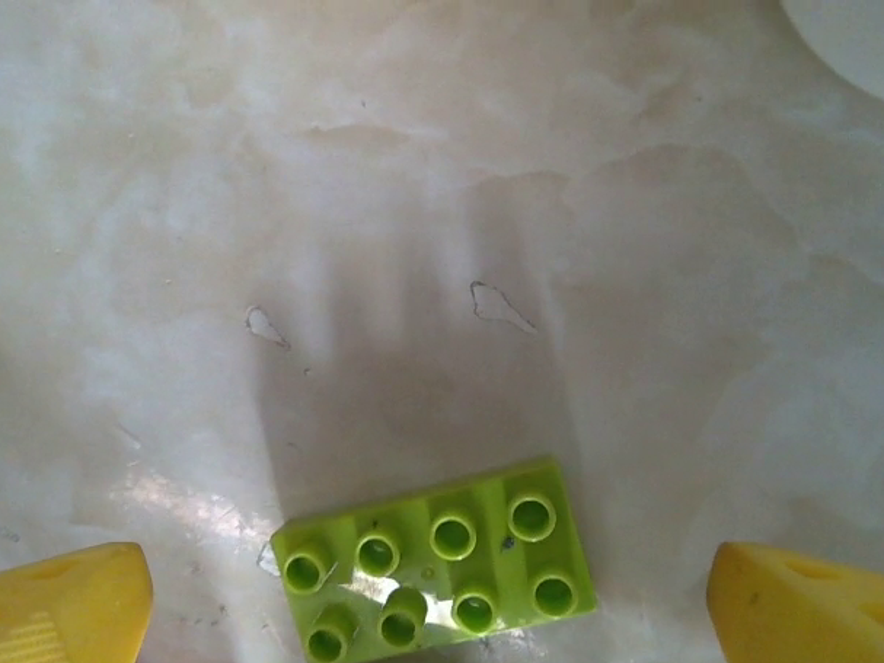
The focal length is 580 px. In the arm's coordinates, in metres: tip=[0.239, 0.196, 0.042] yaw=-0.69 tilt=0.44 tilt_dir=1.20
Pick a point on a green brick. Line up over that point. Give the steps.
Green brick: pixel (458, 561)
Going straight down, the gripper lands at: (445, 530)
Offset right in the picture ≈ 0.003 m
Offset up in the picture ≈ -0.008 m
Picture right, in the arm's axes = (cos(yaw), sin(yaw)) = (cos(-0.69), sin(-0.69)) = (0.771, -0.637)
Picture up, in the arm's axes = (-sin(yaw), cos(yaw)) = (0.637, 0.771)
Move = offset right · picture right + offset up · picture up = 0.003 · (0.771, -0.637) + (-0.008) · (0.637, 0.771) = (-0.003, -0.008) m
New position = tip + move = (0.239, 0.196) + (-0.003, -0.008) = (0.236, 0.188) m
Length of the move = √((-0.003)² + (-0.008)²) = 0.009 m
Lined up already (within 0.02 m)? 0.009 < 0.02, so yes
